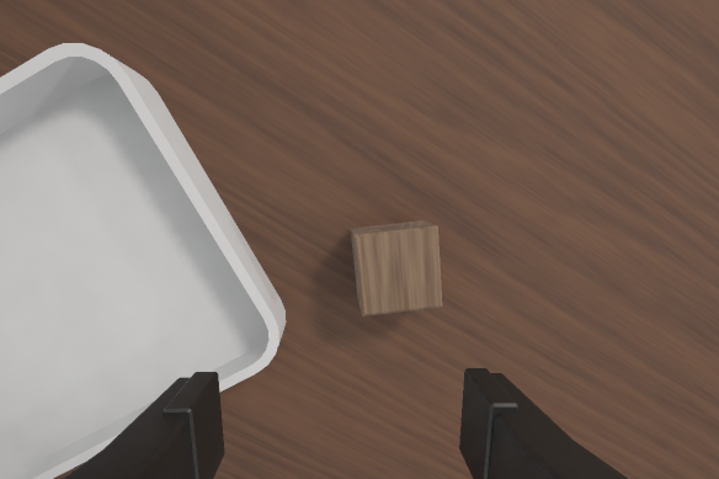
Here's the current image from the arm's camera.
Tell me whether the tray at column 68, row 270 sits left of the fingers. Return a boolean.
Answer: True
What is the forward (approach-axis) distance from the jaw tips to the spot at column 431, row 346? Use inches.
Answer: 5.6 inches
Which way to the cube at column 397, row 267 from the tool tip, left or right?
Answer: Right
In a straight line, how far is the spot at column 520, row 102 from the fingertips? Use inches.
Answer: 7.8 inches
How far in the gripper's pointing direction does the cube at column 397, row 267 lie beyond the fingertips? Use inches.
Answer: 4.0 inches
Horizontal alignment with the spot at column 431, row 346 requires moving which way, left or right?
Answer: Right
